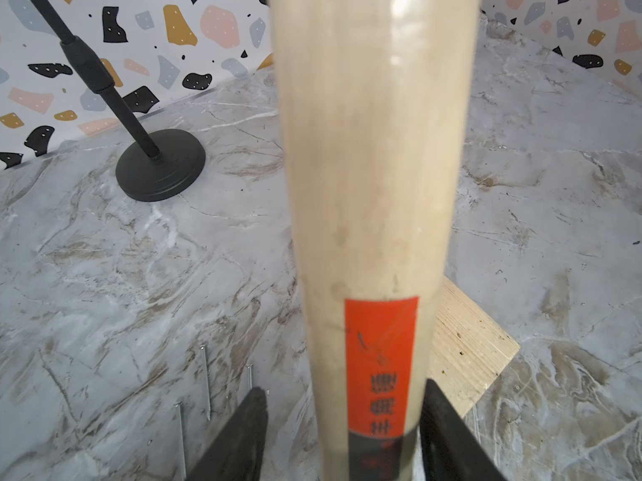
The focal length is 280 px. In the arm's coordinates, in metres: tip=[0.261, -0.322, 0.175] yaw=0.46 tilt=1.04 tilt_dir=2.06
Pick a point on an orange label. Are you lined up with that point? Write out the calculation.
Orange label: at (381, 362)
Going straight down, the gripper lands at: (331, 400)
Offset right in the image ~ 0.013 m
Offset up in the image ~ 0.003 m
Image right, in the arm's axes = (cos(yaw), sin(yaw)) = (cos(0.46), sin(0.46)) = (0.896, 0.444)
Image up, in the arm's axes = (-sin(yaw), cos(yaw)) = (-0.444, 0.896)
Move = offset right * image right + offset up * image up = 0.013 * (0.896, 0.444) + 0.003 * (-0.444, 0.896) = (0.010, 0.008) m
Goal = tip + move = (0.261, -0.322) + (0.010, 0.008) = (0.271, -0.314) m
Distance to move = sqrt(0.010**2 + 0.008**2) = 0.013 m
Lined up (within 0.02 m)? 0.013 < 0.02, so yes
